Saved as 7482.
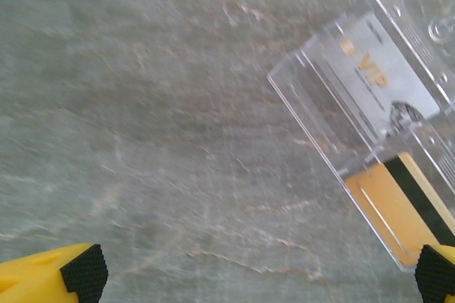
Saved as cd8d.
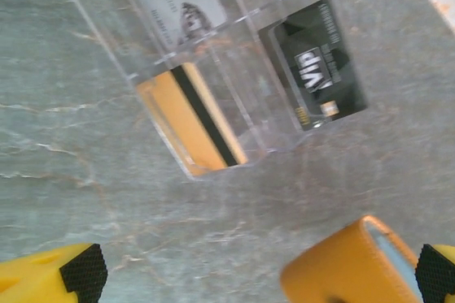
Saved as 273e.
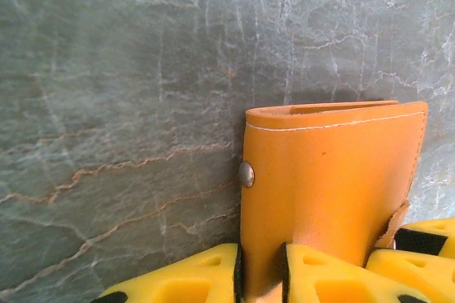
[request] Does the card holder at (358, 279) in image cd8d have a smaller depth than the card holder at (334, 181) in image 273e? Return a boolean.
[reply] False
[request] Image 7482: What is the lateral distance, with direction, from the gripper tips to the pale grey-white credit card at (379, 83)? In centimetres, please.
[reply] right by 8.7
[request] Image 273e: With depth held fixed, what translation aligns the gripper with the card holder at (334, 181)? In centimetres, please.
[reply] right by 2.0 / up by 2.3
